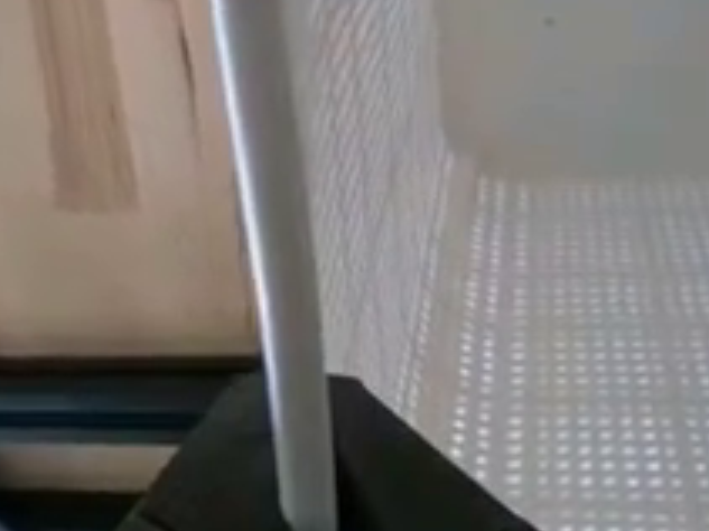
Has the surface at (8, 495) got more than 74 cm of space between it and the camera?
No

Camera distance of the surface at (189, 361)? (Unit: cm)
The camera is 33.1 cm from the surface at (189, 361).

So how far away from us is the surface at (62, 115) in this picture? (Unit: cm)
Maybe 29.4 cm.

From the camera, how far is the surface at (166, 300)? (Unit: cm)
Roughly 32.1 cm.

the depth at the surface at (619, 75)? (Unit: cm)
27.5 cm from the camera.

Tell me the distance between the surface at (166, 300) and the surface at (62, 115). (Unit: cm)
I get 6.4 cm.

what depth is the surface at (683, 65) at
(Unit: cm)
Around 27.4 cm.

